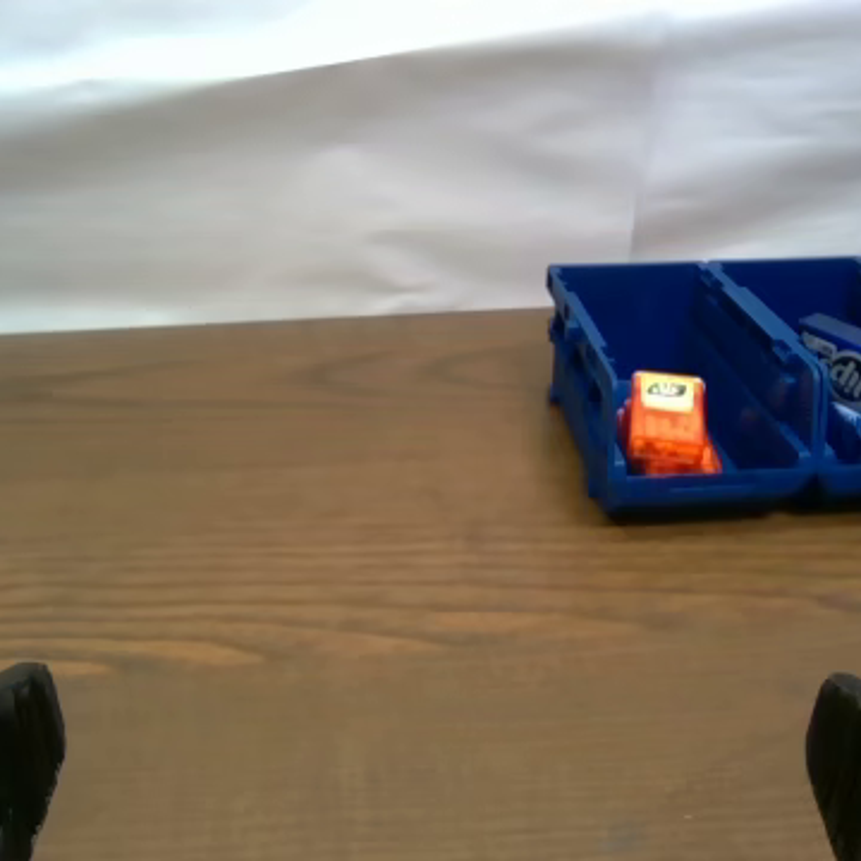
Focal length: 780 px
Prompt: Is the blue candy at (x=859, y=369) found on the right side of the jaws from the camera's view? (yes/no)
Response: yes

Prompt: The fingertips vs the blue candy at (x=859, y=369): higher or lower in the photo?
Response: lower

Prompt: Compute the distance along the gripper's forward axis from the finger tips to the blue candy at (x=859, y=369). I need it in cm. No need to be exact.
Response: 34

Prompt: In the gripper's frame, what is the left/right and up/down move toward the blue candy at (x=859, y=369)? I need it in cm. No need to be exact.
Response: 22 to the right / 8 down

